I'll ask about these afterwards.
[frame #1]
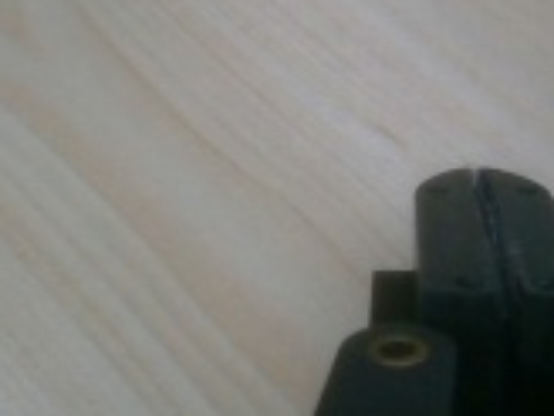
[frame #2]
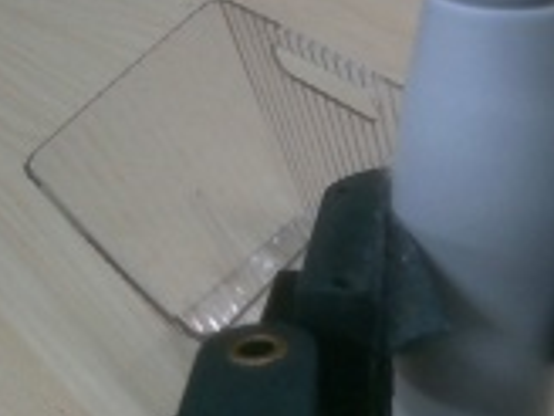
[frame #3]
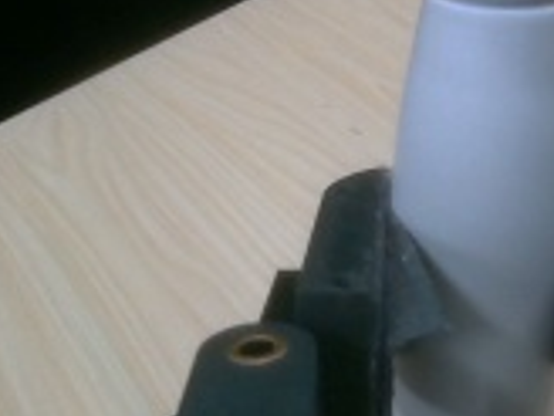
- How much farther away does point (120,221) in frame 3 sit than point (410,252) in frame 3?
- 13.9 inches.
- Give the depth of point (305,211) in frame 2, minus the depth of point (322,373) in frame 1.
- 8.2 inches.
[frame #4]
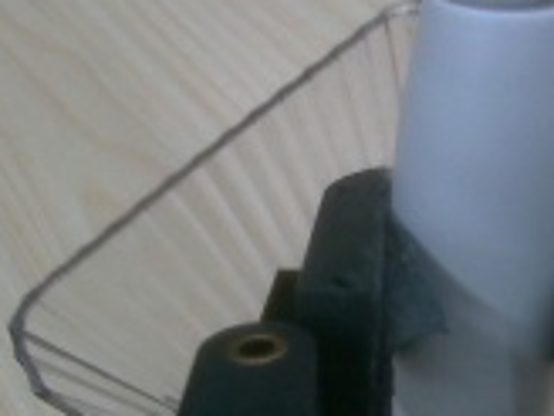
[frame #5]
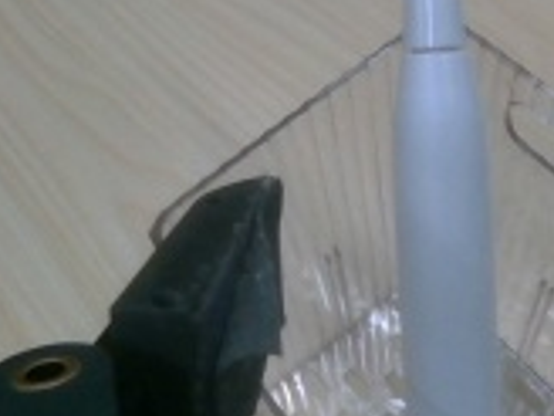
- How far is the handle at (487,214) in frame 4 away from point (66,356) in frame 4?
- 7.3 inches.
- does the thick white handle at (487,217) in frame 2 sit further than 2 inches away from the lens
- Yes.
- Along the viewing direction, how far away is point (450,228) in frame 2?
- 3.3 inches.
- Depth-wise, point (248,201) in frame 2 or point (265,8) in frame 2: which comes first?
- Point (248,201) in frame 2.
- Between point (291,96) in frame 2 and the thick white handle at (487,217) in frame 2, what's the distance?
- 7.6 inches.
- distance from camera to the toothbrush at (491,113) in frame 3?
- 3.1 inches.
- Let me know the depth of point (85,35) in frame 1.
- 6.0 inches.
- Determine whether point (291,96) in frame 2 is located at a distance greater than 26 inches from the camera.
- No.
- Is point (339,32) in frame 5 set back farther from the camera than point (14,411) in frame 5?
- Yes.
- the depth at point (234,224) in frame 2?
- 12.7 inches.
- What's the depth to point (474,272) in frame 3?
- 3.4 inches.
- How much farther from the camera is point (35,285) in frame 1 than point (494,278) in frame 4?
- 2.1 inches.
